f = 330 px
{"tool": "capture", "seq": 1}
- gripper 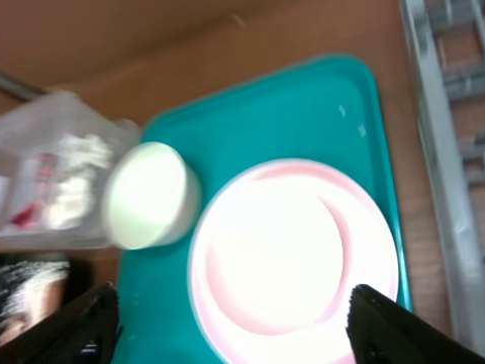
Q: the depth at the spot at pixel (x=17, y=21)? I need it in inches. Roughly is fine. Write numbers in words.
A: nineteen inches
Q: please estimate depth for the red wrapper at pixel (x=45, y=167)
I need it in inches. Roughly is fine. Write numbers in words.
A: nineteen inches
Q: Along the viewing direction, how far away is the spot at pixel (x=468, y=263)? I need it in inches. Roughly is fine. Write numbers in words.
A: six inches
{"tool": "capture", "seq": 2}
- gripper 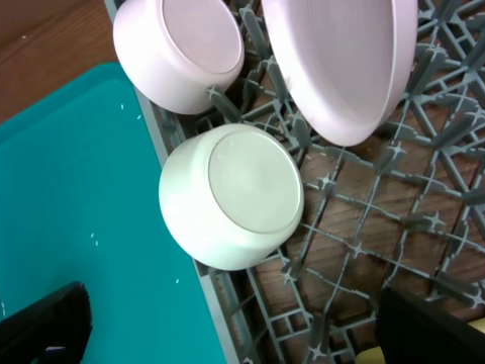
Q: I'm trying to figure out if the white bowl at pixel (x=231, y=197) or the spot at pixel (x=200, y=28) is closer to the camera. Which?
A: the white bowl at pixel (x=231, y=197)
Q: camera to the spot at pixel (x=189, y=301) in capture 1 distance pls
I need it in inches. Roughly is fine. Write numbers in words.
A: thirteen inches
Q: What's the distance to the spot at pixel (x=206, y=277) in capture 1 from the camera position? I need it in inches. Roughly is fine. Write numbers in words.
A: twelve inches
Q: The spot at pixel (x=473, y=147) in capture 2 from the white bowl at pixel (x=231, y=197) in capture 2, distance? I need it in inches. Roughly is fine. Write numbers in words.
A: nine inches
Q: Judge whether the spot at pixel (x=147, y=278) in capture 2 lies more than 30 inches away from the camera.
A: no
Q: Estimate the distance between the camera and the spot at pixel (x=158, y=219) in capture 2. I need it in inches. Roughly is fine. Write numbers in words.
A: fifteen inches
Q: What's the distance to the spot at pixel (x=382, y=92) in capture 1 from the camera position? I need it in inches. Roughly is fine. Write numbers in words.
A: twelve inches
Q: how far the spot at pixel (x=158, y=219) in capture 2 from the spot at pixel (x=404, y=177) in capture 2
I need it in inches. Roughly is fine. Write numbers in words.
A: ten inches
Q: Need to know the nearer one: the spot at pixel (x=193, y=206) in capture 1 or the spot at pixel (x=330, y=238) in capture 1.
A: the spot at pixel (x=330, y=238) in capture 1
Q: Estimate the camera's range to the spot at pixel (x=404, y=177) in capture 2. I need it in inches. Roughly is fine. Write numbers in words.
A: twelve inches
